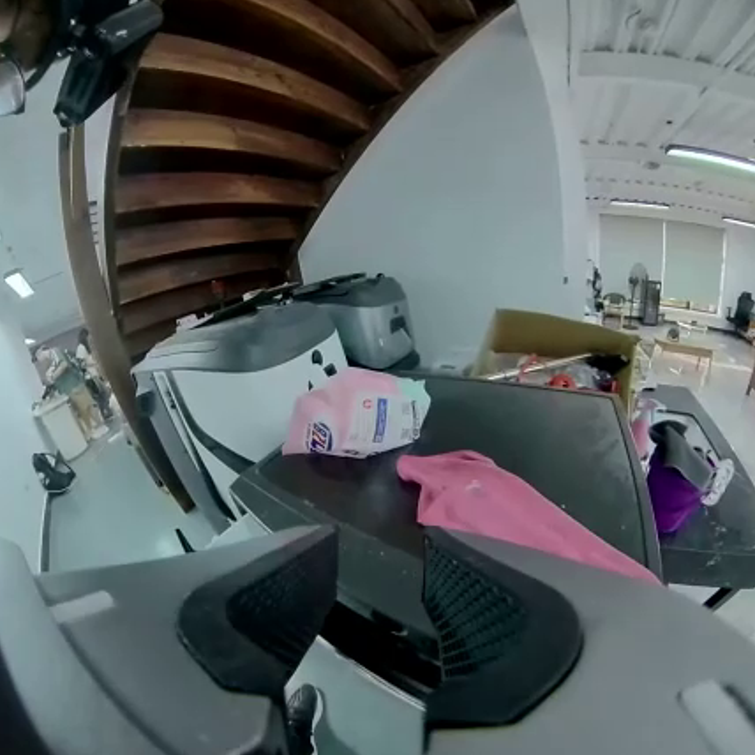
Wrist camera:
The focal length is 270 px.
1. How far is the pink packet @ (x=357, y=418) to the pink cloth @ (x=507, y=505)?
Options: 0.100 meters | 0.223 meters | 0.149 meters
0.223 meters
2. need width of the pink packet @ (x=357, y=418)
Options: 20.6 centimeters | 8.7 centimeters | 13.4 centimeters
13.4 centimeters
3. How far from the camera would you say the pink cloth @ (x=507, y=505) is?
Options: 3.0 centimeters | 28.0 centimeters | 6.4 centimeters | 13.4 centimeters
28.0 centimeters
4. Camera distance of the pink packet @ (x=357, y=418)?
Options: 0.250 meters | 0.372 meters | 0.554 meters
0.372 meters
